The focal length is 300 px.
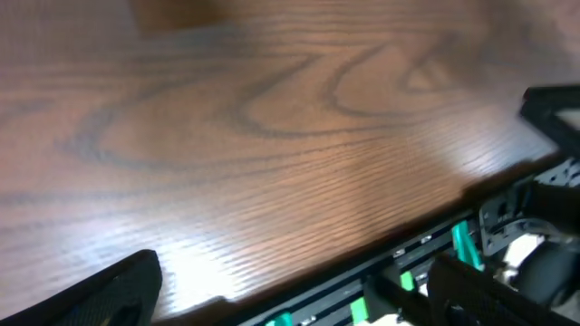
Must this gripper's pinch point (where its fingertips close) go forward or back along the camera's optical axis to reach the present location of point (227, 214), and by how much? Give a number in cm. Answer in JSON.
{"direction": "forward", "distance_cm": 16.1}

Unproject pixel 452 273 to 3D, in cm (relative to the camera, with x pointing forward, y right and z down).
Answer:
(8.2, 4.5, 3.1)

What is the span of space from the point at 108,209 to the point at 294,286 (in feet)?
0.576

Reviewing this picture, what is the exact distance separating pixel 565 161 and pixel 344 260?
363 mm

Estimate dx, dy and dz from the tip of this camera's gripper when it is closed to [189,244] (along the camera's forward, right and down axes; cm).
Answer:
(14.9, -8.4, 3.3)

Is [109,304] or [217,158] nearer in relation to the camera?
[109,304]

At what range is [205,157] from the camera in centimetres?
24.5

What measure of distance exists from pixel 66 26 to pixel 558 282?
58.5cm

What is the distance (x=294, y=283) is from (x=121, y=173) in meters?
0.184

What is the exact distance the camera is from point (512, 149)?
16.52 inches

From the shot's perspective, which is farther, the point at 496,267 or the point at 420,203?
the point at 496,267

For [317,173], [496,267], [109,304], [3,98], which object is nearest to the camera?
[109,304]

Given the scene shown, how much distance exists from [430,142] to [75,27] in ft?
1.164

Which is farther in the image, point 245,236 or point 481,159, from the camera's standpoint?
point 481,159

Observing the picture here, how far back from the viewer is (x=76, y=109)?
205 mm

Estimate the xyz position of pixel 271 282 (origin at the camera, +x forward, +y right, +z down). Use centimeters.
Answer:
(27.8, -1.9, 11.3)

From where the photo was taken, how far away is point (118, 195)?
8.67 inches

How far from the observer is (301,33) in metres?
0.272

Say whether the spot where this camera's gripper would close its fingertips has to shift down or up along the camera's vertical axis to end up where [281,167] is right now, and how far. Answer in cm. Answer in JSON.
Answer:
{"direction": "up", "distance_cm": 3.1}

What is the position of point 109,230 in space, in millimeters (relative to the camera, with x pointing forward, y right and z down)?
(219, -137, 50)

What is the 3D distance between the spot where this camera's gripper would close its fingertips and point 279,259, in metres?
0.194

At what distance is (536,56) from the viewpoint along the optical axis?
429mm

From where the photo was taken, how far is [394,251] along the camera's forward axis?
0.311m

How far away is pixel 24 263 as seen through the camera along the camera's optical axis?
0.655ft

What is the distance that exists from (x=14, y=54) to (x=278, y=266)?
25.4 centimetres

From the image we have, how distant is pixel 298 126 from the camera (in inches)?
10.96

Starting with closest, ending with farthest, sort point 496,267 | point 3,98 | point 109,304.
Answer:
point 109,304 → point 3,98 → point 496,267
